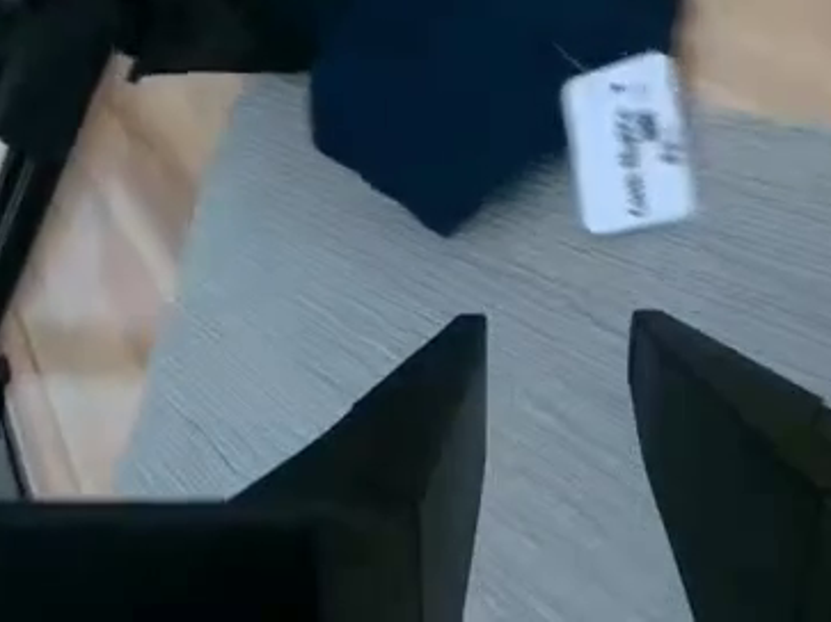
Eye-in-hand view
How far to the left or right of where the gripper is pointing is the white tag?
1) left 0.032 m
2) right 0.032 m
2)

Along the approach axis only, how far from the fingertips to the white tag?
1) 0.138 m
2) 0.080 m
1)

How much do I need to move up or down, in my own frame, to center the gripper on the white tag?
up 0.007 m

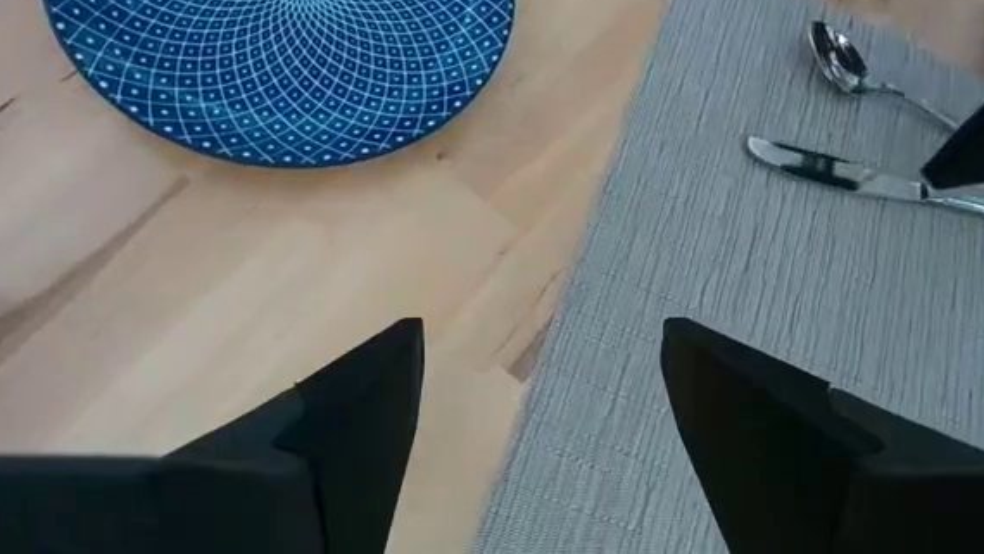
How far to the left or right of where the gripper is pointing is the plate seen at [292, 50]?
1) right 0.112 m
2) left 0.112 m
2)

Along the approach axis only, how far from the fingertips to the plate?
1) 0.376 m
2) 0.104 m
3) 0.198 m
3)

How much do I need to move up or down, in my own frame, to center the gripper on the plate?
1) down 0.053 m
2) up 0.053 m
2)

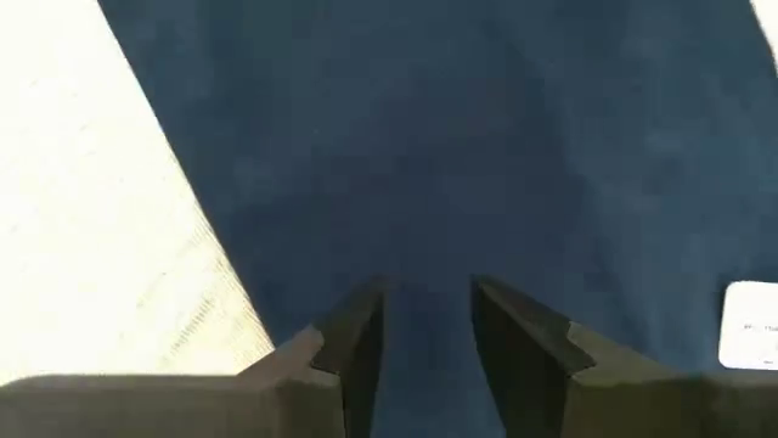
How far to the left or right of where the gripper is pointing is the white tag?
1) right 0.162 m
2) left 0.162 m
1)

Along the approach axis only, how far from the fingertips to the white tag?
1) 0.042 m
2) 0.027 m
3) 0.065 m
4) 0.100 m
3)

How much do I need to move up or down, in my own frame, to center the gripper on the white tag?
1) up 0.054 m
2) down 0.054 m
2)

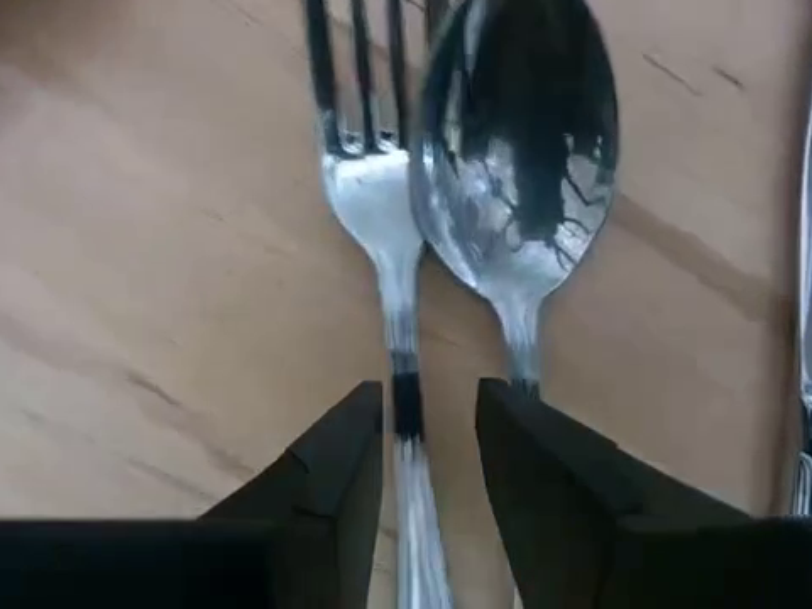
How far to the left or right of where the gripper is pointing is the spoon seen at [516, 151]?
right 0.016 m

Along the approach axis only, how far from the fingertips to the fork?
0.019 m

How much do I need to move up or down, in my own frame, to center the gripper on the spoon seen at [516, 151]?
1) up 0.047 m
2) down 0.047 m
1)

